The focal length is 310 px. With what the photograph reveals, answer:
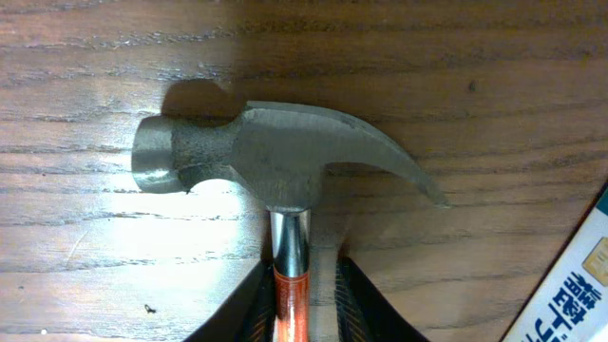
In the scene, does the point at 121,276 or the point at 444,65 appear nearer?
the point at 444,65

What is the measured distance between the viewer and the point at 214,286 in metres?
0.099

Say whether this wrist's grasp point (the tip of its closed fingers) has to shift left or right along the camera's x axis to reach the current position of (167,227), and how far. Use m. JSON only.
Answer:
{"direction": "left", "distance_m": 0.038}

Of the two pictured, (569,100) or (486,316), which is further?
(486,316)

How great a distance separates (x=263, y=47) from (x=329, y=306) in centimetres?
8.6

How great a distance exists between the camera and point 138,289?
0.325 feet

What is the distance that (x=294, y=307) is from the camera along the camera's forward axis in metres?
0.087

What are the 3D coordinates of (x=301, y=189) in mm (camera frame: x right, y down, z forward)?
(0, 4, 65)

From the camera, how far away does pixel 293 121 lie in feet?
0.206

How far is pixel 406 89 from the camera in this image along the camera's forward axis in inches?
2.77

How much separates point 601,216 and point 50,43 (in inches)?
5.58

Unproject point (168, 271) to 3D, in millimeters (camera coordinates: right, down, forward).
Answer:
(-41, 32, 95)

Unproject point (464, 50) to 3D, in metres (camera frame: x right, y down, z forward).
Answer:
(0.036, -0.026, 0.067)

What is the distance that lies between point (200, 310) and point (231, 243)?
0.107 feet

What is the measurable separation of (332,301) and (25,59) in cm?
10.5

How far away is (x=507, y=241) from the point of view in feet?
0.310

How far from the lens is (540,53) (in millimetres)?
67

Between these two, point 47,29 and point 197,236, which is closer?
point 47,29

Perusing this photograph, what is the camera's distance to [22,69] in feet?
0.215

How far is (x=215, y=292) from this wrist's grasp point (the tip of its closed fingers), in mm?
29

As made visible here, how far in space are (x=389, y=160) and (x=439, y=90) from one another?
0.064 ft

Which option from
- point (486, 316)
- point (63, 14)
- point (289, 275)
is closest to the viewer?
point (63, 14)

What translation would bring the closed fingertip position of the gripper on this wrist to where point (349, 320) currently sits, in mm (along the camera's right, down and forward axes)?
(12, 3, -17)

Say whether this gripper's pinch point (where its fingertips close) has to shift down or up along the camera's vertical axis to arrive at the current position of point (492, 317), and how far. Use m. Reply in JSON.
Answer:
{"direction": "down", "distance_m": 0.020}

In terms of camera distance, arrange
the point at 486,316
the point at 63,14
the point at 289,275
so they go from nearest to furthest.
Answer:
the point at 63,14 < the point at 289,275 < the point at 486,316

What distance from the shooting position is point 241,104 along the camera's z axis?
0.071 meters
